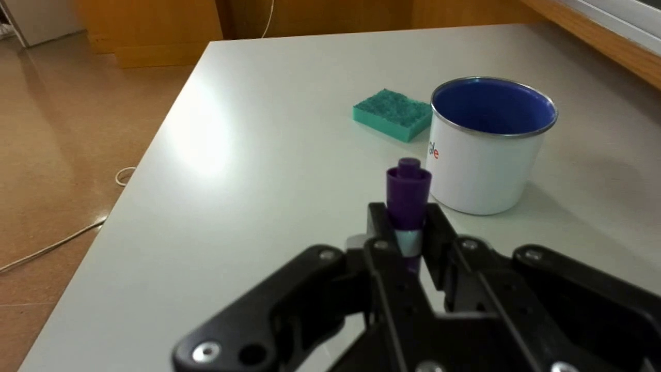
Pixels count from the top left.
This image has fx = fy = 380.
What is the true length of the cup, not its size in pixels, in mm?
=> about 130 mm
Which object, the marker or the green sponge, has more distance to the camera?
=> the green sponge
